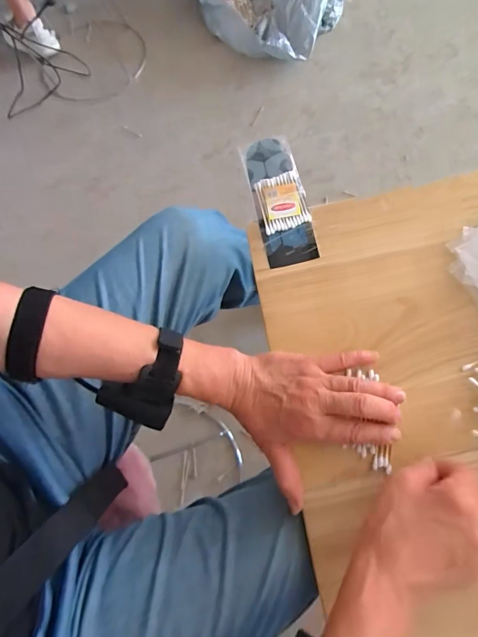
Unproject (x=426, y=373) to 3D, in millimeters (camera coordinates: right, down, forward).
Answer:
(197, 53, 377)

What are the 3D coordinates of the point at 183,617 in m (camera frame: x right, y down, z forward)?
(-0.039, 0.240, 0.364)

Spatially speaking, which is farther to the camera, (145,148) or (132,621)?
(145,148)

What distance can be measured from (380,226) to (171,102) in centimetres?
103.3

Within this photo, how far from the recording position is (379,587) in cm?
27.3

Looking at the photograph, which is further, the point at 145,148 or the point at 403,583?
the point at 145,148

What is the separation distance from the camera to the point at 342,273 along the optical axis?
0.416 meters

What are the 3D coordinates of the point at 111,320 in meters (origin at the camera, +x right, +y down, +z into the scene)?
(-0.107, -0.005, 0.354)

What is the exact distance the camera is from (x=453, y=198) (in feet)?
1.339

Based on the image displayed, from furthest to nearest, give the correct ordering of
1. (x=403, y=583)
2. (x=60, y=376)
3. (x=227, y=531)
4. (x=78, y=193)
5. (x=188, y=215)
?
(x=78, y=193)
(x=188, y=215)
(x=227, y=531)
(x=60, y=376)
(x=403, y=583)

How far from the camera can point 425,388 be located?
372 mm

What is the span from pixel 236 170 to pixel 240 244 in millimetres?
564

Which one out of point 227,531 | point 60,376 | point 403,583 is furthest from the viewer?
point 227,531

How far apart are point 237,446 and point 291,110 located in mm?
945

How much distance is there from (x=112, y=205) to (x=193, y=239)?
73.5 centimetres

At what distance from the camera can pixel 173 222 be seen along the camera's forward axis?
0.486m

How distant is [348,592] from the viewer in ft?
0.907

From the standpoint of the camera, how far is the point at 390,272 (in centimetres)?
40.7

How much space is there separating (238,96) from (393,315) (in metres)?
0.977

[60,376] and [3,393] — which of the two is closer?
[60,376]

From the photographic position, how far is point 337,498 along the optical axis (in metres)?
0.373

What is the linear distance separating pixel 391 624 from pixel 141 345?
0.271 m

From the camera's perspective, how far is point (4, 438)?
0.385 m
